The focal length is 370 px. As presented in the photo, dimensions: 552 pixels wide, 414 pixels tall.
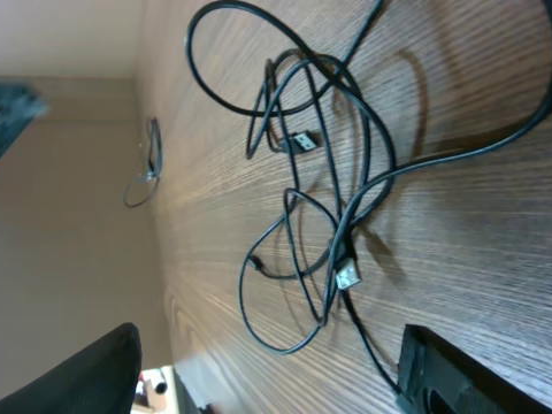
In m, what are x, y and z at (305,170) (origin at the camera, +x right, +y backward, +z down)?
(0.020, -0.250, -0.024)

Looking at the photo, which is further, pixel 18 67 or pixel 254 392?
pixel 18 67

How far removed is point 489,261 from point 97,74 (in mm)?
1037

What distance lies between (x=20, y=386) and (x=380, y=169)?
3.441 ft

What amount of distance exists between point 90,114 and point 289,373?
35.27 inches

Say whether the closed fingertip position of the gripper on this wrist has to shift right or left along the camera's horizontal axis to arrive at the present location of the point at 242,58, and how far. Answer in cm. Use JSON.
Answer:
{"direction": "left", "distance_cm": 2.9}

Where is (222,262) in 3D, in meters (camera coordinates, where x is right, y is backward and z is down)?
(-0.065, -0.452, 0.068)

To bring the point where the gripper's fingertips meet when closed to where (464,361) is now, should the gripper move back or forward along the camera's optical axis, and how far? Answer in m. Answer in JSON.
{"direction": "back", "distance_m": 0.023}

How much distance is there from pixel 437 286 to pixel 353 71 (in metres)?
0.114

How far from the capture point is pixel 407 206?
0.566ft

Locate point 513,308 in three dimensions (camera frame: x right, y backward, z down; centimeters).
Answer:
(8.6, -13.3, 3.7)

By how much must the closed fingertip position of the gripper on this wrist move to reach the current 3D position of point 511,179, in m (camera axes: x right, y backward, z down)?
(0.082, -0.033, -0.044)

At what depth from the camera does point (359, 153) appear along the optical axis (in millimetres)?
199

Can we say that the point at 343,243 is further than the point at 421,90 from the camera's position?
Yes

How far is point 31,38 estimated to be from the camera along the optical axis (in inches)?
29.83

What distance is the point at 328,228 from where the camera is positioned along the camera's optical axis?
0.770ft

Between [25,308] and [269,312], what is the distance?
0.814m

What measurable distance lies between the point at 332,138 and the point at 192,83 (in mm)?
311

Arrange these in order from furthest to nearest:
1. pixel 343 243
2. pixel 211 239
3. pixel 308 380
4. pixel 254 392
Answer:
pixel 211 239, pixel 254 392, pixel 308 380, pixel 343 243

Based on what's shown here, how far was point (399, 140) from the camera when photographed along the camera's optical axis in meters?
0.171

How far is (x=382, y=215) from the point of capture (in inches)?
7.45

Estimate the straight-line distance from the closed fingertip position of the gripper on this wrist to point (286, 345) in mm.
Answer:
236

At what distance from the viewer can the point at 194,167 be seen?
0.513 metres

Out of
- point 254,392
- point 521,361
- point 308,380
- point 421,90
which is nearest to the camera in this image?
point 521,361

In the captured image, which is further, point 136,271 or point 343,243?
point 136,271

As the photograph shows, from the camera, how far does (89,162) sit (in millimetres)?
954

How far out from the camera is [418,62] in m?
0.156
